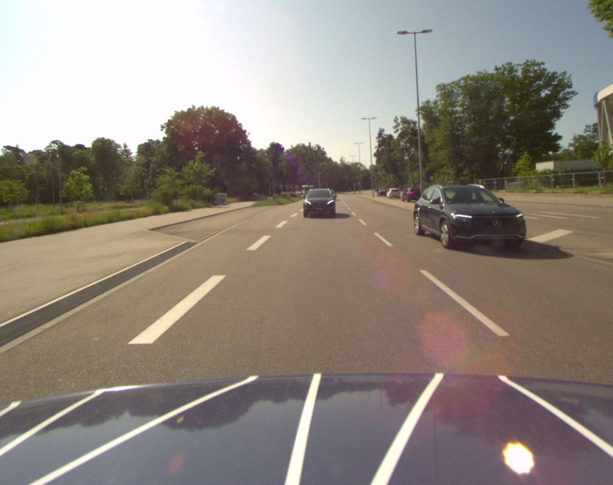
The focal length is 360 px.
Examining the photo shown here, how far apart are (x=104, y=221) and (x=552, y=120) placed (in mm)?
75228

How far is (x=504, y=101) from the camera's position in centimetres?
6551

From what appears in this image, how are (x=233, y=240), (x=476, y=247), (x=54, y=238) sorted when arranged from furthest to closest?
(x=54, y=238) → (x=233, y=240) → (x=476, y=247)

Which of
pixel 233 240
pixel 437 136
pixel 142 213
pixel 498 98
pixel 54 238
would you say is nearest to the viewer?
pixel 233 240

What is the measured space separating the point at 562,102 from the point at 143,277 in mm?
77543

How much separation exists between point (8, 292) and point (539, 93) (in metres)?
90.6

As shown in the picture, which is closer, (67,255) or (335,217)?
(67,255)

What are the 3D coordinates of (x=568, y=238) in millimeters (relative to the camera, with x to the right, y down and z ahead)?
(7908, -134, 10719)

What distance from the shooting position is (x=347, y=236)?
1256cm

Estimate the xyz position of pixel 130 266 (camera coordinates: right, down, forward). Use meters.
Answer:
(-3.74, 0.47, 7.99)

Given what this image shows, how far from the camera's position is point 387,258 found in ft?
28.3

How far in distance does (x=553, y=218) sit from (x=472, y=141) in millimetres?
57177

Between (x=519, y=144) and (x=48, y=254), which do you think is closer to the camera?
(x=48, y=254)

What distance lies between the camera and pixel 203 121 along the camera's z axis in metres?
73.9

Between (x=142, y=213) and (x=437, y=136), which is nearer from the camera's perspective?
(x=142, y=213)

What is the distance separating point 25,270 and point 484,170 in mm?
70724

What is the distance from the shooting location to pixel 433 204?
1074cm

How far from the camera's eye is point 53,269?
8.42 metres

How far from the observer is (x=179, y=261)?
30.4 feet

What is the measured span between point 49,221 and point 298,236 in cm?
1162

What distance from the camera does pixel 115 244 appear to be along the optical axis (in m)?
12.3

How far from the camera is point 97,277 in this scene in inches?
280

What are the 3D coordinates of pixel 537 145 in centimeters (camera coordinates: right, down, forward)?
(4594, -1924, 6827)
